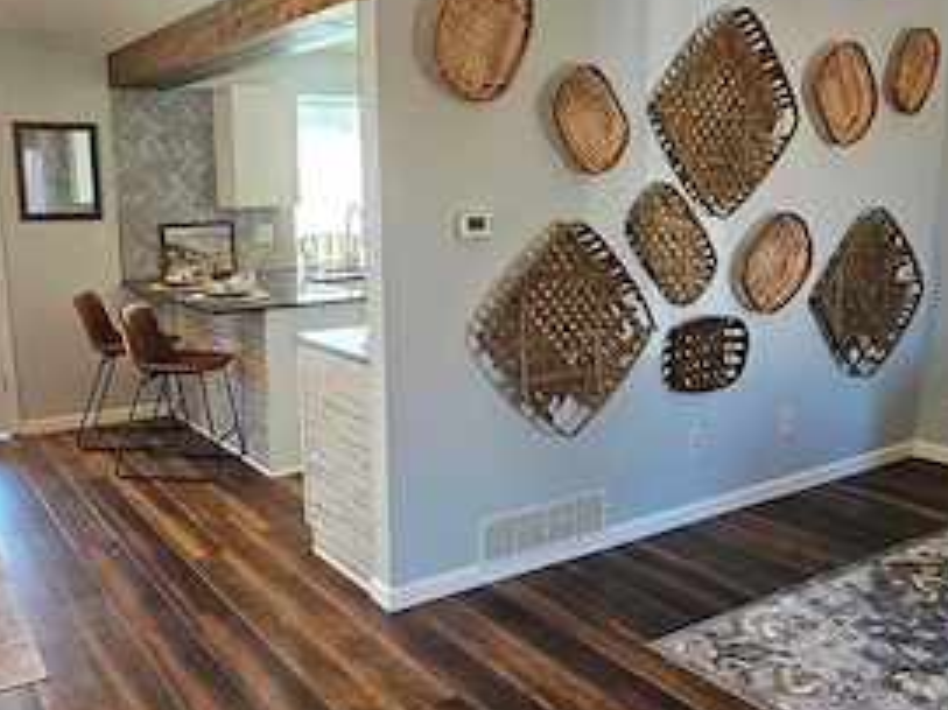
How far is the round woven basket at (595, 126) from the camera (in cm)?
324.2
